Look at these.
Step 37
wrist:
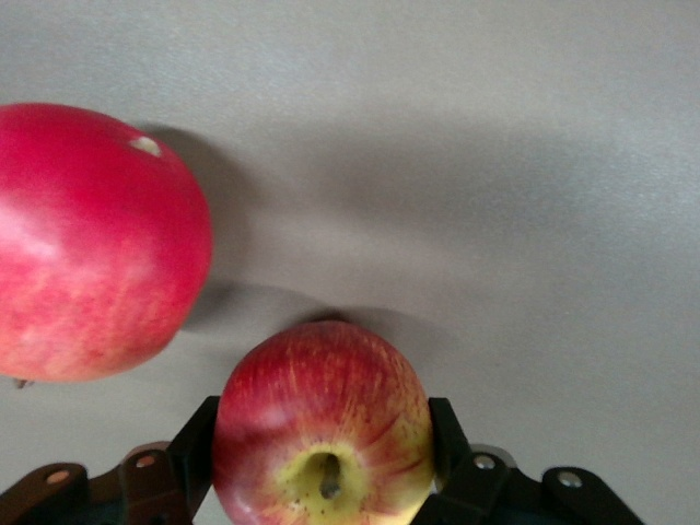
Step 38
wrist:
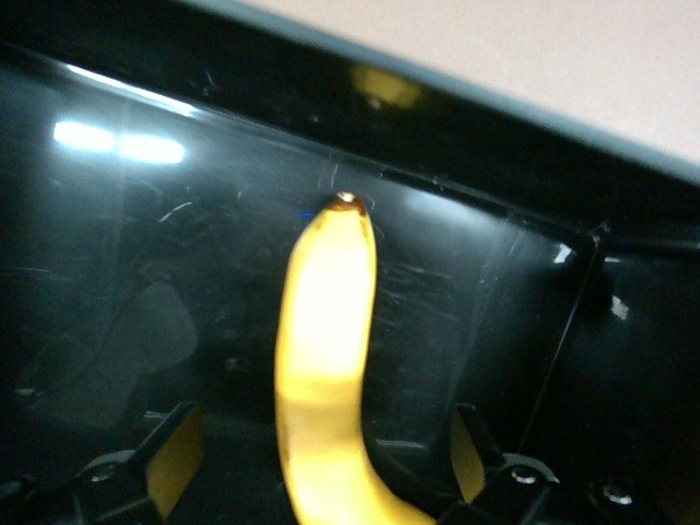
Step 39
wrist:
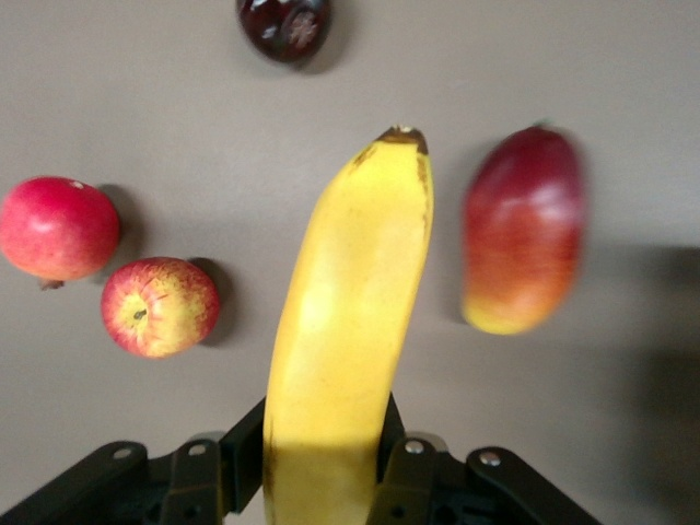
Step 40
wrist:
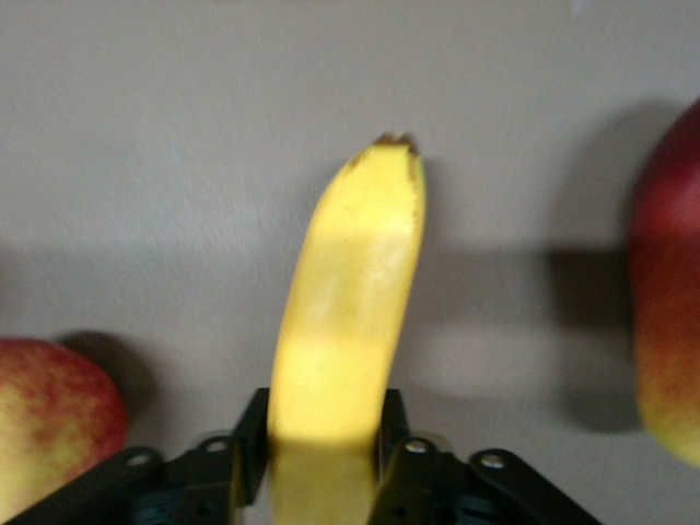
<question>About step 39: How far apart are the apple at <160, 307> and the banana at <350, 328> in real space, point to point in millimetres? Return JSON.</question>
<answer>{"answer_mm": 211}</answer>
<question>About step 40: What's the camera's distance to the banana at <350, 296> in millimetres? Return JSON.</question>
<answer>{"answer_mm": 116}</answer>
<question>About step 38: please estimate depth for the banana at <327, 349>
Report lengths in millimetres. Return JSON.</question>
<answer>{"answer_mm": 160}</answer>
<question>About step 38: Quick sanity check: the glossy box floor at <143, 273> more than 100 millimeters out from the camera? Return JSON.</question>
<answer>{"answer": true}</answer>
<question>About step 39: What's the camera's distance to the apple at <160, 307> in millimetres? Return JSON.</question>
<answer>{"answer_mm": 282}</answer>
